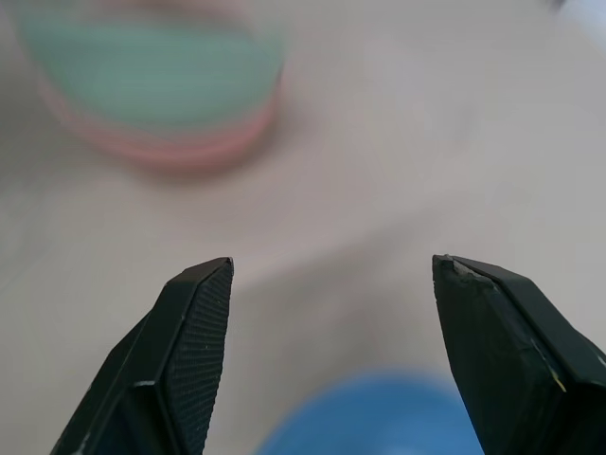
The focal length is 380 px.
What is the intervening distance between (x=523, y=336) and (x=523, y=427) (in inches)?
0.59

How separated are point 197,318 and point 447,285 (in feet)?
0.20

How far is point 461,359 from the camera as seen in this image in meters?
0.08

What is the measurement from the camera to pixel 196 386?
0.07m

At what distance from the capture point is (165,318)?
0.07m

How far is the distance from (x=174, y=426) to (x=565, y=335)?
0.07 metres

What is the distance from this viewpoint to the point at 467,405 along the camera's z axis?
7.9 cm

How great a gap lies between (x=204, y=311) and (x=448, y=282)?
0.190 feet

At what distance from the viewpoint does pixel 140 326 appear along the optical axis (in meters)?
0.07

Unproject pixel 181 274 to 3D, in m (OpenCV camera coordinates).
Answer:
(-0.026, 0.010, 0.082)

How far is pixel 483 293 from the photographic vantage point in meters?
0.07

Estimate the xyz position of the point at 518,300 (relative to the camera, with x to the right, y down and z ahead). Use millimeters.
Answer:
(40, 13, 68)

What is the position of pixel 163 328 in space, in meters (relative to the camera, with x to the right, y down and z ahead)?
(-0.023, 0.018, 0.065)

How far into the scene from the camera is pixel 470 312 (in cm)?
7.8

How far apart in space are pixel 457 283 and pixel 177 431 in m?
0.07

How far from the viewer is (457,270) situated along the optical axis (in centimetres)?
8.8

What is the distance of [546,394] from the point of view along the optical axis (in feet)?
0.19

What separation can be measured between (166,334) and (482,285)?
6.1 cm
